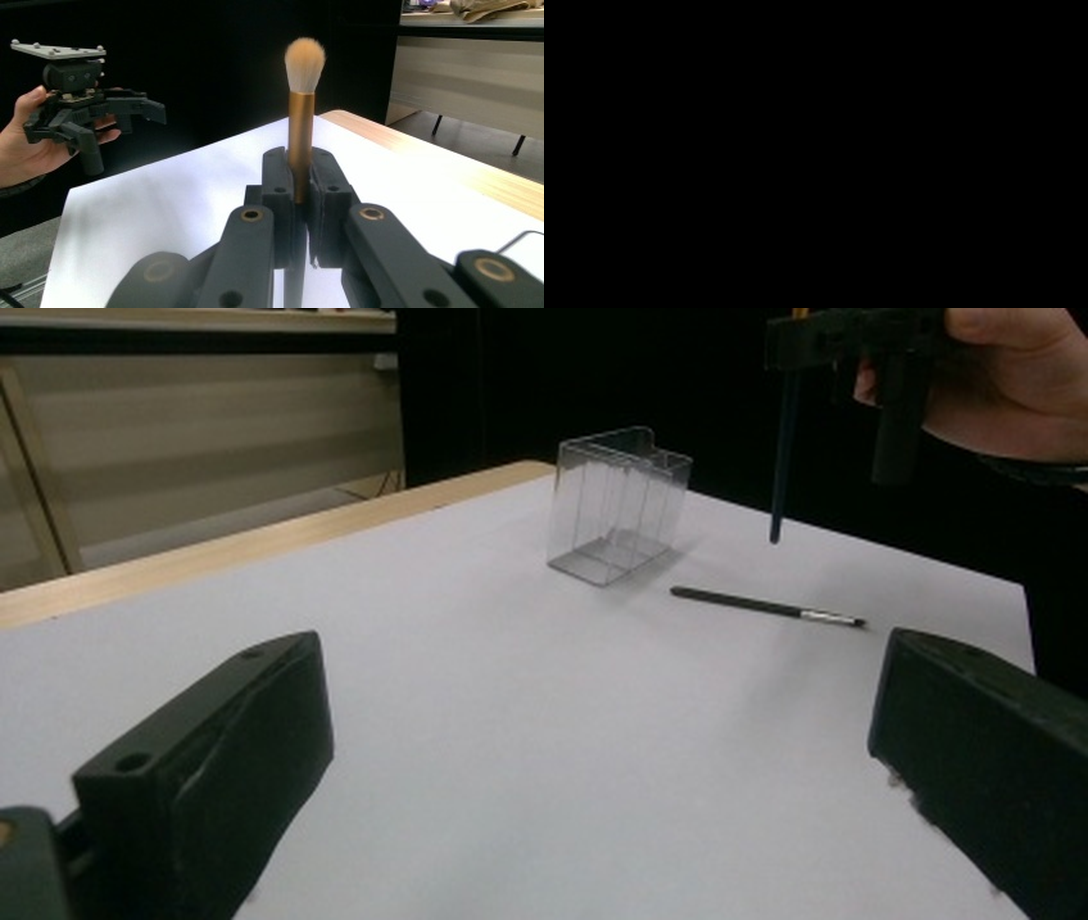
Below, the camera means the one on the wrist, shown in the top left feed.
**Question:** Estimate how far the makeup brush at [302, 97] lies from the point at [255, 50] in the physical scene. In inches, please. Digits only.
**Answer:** 46.5

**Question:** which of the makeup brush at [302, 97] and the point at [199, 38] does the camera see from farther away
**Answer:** point at [199, 38]

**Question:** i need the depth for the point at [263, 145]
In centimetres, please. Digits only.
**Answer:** 53.8

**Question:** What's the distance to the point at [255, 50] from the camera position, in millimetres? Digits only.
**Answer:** 1181

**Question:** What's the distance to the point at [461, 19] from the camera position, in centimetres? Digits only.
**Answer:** 118.6

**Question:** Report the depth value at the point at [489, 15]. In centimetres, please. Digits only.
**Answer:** 111.0

